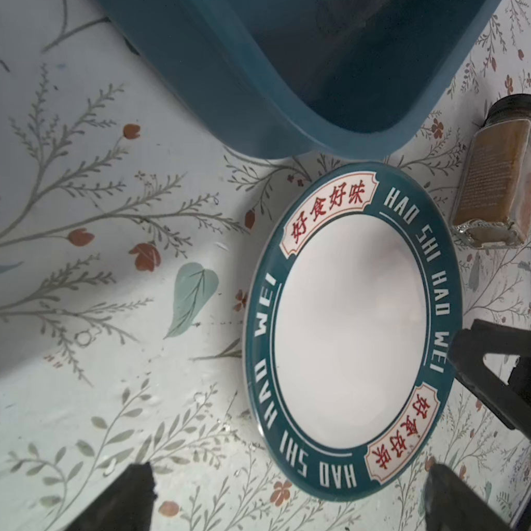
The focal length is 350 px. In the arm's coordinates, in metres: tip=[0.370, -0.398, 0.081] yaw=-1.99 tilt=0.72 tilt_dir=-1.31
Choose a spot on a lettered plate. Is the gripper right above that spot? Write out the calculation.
Lettered plate: at (349, 331)
Spot straight below the gripper: (186, 399)
Offset right in the picture ~ 0.098 m
Offset up in the picture ~ 0.021 m
Picture right, in the arm's axes = (cos(yaw), sin(yaw)) = (cos(-1.99), sin(-1.99)) = (-0.407, -0.913)
Picture up, in the arm's axes = (-sin(yaw), cos(yaw)) = (0.913, -0.407)
Move = offset right * picture right + offset up * picture up = 0.098 * (-0.407, -0.913) + 0.021 * (0.913, -0.407) = (-0.021, -0.098) m
New position = tip + move = (0.370, -0.398) + (-0.021, -0.098) = (0.349, -0.496) m
Length of the move = sqrt((-0.021)**2 + (-0.098)**2) = 0.100 m
Lined up (within 0.02 m)? 0.100 >= 0.02, so no
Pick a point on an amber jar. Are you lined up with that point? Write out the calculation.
Amber jar: at (501, 181)
Spot straight below the gripper: (186, 399)
Offset right in the picture ~ 0.218 m
Offset up in the picture ~ 0.116 m
Picture right, in the arm's axes = (cos(yaw), sin(yaw)) = (cos(-1.99), sin(-1.99)) = (-0.407, -0.913)
Picture up, in the arm's axes = (-sin(yaw), cos(yaw)) = (0.913, -0.407)
Move = offset right * picture right + offset up * picture up = 0.218 * (-0.407, -0.913) + 0.116 * (0.913, -0.407) = (0.017, -0.246) m
New position = tip + move = (0.370, -0.398) + (0.017, -0.246) = (0.387, -0.644) m
Length of the move = sqrt(0.017**2 + (-0.246)**2) = 0.247 m
Lined up (within 0.02 m)? 0.247 >= 0.02, so no
